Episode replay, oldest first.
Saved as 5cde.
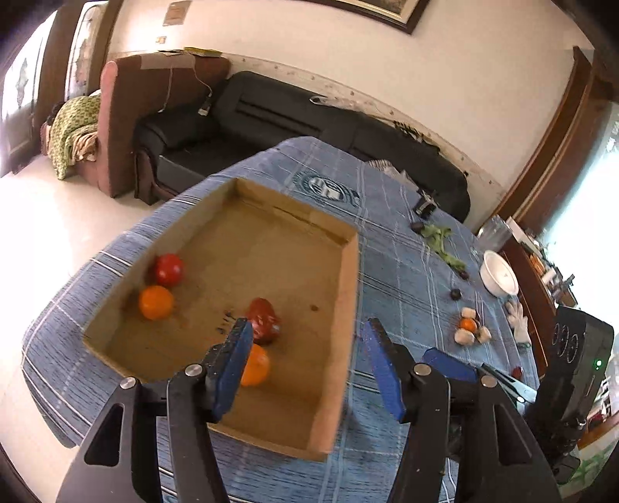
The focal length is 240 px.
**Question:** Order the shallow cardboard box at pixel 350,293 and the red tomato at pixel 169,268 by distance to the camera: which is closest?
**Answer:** the red tomato

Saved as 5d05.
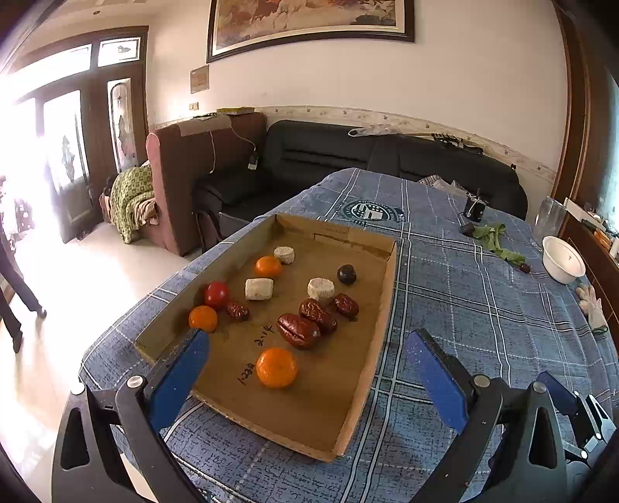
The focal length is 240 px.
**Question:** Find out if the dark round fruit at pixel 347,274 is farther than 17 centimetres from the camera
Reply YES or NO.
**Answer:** YES

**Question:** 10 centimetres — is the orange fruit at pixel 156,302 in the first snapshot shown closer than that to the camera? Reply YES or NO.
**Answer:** NO

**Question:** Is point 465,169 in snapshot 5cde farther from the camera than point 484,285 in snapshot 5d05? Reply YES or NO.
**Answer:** YES

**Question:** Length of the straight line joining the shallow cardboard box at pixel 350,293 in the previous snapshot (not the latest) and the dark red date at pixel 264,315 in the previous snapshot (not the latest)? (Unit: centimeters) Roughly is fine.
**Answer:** approx. 11 centimetres

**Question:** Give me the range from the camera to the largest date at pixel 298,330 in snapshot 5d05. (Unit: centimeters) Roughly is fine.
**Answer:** approx. 22 centimetres

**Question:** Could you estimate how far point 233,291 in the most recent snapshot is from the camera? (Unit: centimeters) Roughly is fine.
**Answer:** approx. 29 centimetres

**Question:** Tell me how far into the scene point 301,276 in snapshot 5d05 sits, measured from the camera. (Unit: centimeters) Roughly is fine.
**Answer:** approx. 32 centimetres

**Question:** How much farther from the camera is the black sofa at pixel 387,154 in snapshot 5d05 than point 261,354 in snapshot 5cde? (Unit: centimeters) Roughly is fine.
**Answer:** 110 centimetres

